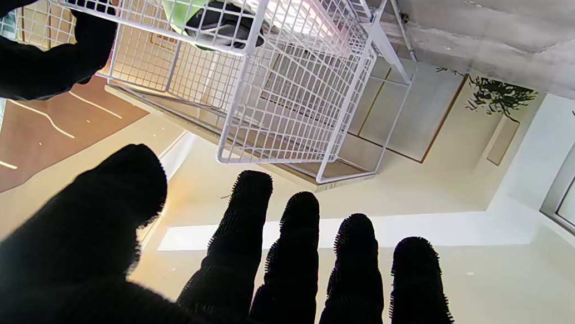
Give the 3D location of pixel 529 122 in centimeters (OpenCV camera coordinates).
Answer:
(34.9, -5.7, 44.9)

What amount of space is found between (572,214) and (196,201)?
0.66 meters

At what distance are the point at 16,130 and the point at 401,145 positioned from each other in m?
1.30

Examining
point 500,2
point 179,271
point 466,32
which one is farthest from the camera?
point 179,271

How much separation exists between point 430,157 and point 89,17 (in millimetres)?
469

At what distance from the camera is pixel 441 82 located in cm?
49.6

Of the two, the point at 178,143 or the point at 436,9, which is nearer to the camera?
the point at 436,9

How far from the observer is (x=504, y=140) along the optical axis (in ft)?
1.49

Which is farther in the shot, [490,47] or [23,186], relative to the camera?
[23,186]

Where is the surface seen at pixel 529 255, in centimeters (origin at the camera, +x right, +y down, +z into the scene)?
(33.8, 13.1, 42.5)

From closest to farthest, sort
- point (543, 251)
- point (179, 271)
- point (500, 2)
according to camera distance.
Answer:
point (500, 2), point (543, 251), point (179, 271)

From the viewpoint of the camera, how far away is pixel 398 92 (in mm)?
520

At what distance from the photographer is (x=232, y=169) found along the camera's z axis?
66.4 centimetres

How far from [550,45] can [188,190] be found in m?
0.65

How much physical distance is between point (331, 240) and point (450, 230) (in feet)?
0.61

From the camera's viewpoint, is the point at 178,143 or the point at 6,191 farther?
the point at 6,191

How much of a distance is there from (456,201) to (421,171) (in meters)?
0.07

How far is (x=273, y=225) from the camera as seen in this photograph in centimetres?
58.7

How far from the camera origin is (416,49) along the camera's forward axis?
39.7 cm

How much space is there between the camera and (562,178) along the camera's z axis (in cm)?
43.1

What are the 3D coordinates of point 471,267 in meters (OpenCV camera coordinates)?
(0.270, 0.155, 0.443)

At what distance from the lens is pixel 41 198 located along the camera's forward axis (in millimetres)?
1008

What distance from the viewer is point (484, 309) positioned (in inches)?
16.98
